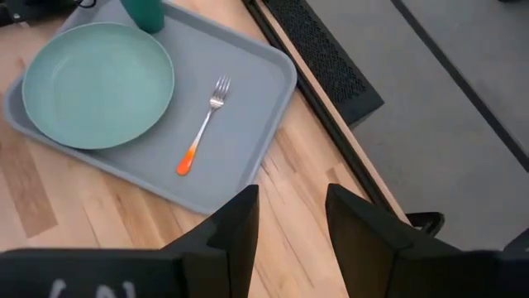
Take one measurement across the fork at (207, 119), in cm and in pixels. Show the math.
Physical size ≈ 21.6 cm
Edge pixels: (181, 175), (227, 77)
Size in pixels = √((227 - 181)² + (175 - 77)²) = 108 px
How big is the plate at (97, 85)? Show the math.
Physical size ≈ 25.9 cm
Edge pixels: (22, 85), (173, 85)
Size in pixels = 173 - 22 = 151 px
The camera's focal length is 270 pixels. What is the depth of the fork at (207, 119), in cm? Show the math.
Distance = focal length × physical size / size in pixels = 270 × 21.6 / 108 = 54.0 cm
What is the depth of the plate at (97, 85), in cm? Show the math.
Distance = focal length × physical size / size in pixels = 270 × 25.9 / 151 = 46.3 cm
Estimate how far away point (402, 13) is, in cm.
185.7
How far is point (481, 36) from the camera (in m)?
1.883
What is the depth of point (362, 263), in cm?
7.3
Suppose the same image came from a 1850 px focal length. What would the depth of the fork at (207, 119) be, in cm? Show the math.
Distance = focal length × physical size / size in pixels = 1850 × 21.6 / 108 = 370.0 cm
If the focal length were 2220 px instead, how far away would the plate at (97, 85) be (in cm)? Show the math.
Distance = focal length × physical size / size in pixels = 2220 × 25.9 / 151 = 380.8 cm
